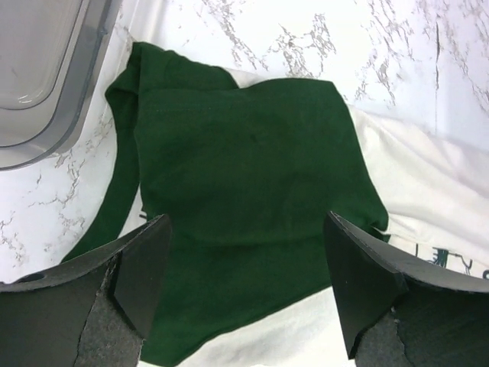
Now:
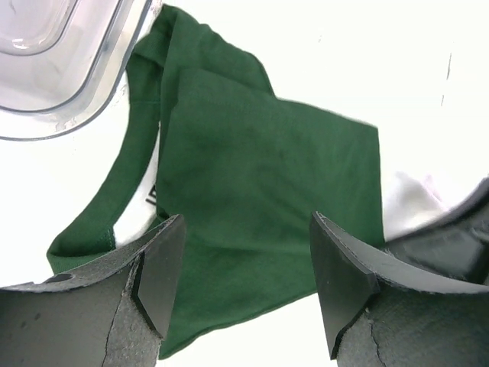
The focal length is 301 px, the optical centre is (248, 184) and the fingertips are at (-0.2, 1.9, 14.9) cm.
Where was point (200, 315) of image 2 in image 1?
[203, 319]
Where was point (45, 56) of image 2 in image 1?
[43, 105]
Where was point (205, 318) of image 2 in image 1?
[208, 322]
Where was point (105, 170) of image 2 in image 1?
[101, 196]
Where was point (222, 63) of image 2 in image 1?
[190, 79]
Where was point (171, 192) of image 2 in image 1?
[156, 200]
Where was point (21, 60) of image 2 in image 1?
[25, 113]
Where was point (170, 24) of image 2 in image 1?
[140, 57]
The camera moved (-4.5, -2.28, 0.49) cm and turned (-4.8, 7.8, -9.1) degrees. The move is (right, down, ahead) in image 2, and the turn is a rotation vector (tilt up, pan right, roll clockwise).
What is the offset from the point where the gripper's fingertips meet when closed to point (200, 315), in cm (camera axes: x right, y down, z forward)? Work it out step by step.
Same point in image 1: (203, 319)
Lens distortion: small
With the camera's turn undone = (203, 319) rotated by (4.8, -7.8, 9.1) degrees = (143, 282)
Shift in x = 143 - 200 = -57 px
Pixels from centre = 143 - 248 = -105 px
Depth = (focal length * move right - pixels from centre * move ahead) / shift = (301 * (-4.5) - (-105) * 0.49) / (-57) = (-1354.5 - (-51.45)) / (-57) = -1303.05 / (-57) = 22.9 cm
Right of the camera = (x - centre x) * depth / focal length = (200 - 248) * 22.9 / 301 = -3.7 cm
Down from the camera = (y - centre y) * depth / focal length = (315 - 184) * 22.9 / 301 = 10.0 cm
From the fingertips = (right, down, depth) - fingertips = (-3.7, 10.0, 22.9) - (-0.2, 1.9, 14.9) = (-3.5, 8.1, 8.0) cm
Between the fingers? no
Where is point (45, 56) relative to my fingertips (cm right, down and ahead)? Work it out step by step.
Same point in image 1: (43, 105)
Lens distortion: small
With the camera's turn undone = (43, 105) rotated by (4.8, -7.8, 9.1) degrees = (-12, 27)
Shift in x = -12 - 45 = -57 px
Pixels from centre = -12 - 248 = -260 px
Depth = (focal length * move right - pixels from centre * move ahead) / shift = (301 * (-4.5) - (-260) * 0.49) / (-57) = (-1354.5 - (-127.4)) / (-57) = -1227.1 / (-57) = 21.5 cm
Right of the camera ≈ -14.8 cm
Down from the camera ≈ -9.3 cm
From the fingertips = (right, down, depth) - fingertips = (-14.8, -9.3, 21.5) - (-0.2, 1.9, 14.9) = (-14.6, -11.2, 6.6) cm
Between the fingers? no
